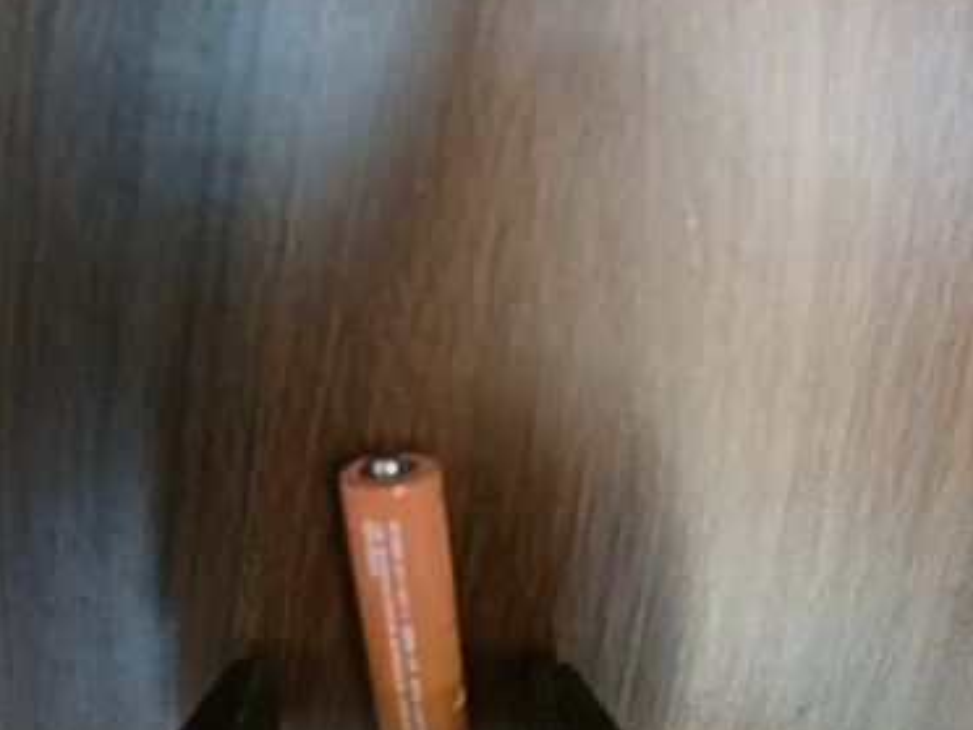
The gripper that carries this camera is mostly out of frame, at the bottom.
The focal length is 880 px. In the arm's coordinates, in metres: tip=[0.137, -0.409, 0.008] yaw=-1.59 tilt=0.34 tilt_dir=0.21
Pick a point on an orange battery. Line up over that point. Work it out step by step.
Orange battery: pixel (388, 493)
Where the gripper would land: (400, 703)
Gap right in the image ~ -0.002 m
Gap up in the image ~ 0.029 m
Image right, in the arm's axes = (cos(yaw), sin(yaw)) = (cos(-1.59), sin(-1.59)) = (-0.019, -1.000)
Image up, in the arm's axes = (-sin(yaw), cos(yaw)) = (1.000, -0.019)
Move = gap right * image right + gap up * image up = -0.002 * (-0.019, -1.000) + 0.029 * (1.000, -0.019) = (0.029, 0.001) m
Goal = tip + move = (0.137, -0.409) + (0.029, 0.001) = (0.166, -0.408) m
Length of the move = sqrt(0.029**2 + 0.001**2) = 0.029 m
Lined up before moving (within 0.02 m)? 0.029 >= 0.02, so no
